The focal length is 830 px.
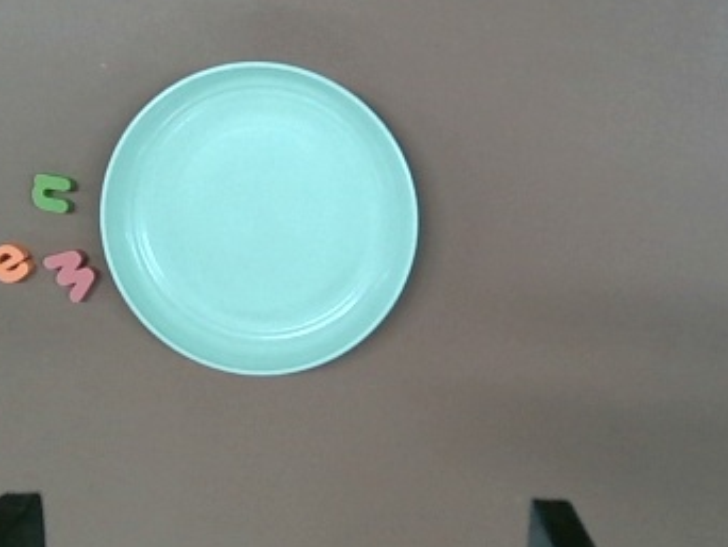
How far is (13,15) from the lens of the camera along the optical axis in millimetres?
511

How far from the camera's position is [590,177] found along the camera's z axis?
525 mm

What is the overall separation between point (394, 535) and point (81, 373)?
24.4cm

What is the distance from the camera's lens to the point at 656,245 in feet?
1.75

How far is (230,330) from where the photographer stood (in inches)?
21.49

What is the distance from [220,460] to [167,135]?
0.23m

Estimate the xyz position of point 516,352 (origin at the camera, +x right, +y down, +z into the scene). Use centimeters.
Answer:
(10.0, 5.1, 55.3)

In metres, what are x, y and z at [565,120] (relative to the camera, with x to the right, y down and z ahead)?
(0.127, -0.097, 0.518)

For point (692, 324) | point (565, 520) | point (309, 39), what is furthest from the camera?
point (692, 324)

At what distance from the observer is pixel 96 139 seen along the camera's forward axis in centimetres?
52.8

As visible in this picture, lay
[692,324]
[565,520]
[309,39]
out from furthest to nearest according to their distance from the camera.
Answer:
[692,324], [309,39], [565,520]

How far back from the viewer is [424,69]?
20.17 inches

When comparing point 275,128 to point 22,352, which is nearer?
point 275,128

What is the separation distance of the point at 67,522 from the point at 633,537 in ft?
1.30

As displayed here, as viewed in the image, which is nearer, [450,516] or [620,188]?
[620,188]

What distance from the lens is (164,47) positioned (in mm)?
514

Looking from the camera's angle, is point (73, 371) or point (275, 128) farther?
point (73, 371)

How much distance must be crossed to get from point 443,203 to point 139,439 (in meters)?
0.27

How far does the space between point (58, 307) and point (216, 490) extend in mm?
167

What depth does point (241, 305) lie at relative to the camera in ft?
1.78

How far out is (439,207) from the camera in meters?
0.53

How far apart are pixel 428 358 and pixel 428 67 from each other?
0.19 metres

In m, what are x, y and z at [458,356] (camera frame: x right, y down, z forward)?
(0.063, 0.054, 0.555)
